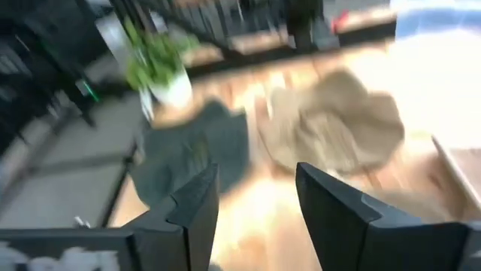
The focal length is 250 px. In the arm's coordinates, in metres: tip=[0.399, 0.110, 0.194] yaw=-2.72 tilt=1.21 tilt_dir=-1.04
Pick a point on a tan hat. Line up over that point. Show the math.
Tan hat: pixel (339, 132)
Spot straight below the gripper: below the picture
Offset right in the picture ≈ 0.093 m
Offset up in the picture ≈ 0.210 m
Picture right, in the arm's axes = (cos(yaw), sin(yaw)) = (cos(-2.72), sin(-2.72)) = (-0.912, -0.409)
Picture up, in the arm's axes = (-sin(yaw), cos(yaw)) = (0.409, -0.912)
Move = offset right × picture right + offset up × picture up = 0.093 × (-0.912, -0.409) + 0.210 × (0.409, -0.912) = (0.001, -0.230) m
Target = tip + move = (0.399, 0.110) + (0.001, -0.230) = (0.400, -0.120) m
Distance to move = √(0.001² + (-0.230)²) = 0.230 m
Lined up before the move (within 0.02 m)? 0.230 ≥ 0.02, so no
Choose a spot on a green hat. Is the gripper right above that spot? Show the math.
Green hat: pixel (191, 153)
Spot straight below the gripper: below the picture
Offset right in the picture ≈ -0.147 m
Offset up in the picture ≈ 0.219 m
Picture right, in the arm's axes = (cos(yaw), sin(yaw)) = (cos(-2.72), sin(-2.72)) = (-0.912, -0.409)
Picture up, in the arm's axes = (-sin(yaw), cos(yaw)) = (0.409, -0.912)
Move = offset right × picture right + offset up × picture up = -0.147 × (-0.912, -0.409) + 0.219 × (0.409, -0.912) = (0.224, -0.140) m
Target = tip + move = (0.399, 0.110) + (0.224, -0.140) = (0.623, -0.030) m
Distance to move = √(0.224² + (-0.140)²) = 0.264 m
Lined up (within 0.02 m)? 0.264 ≥ 0.02, so no
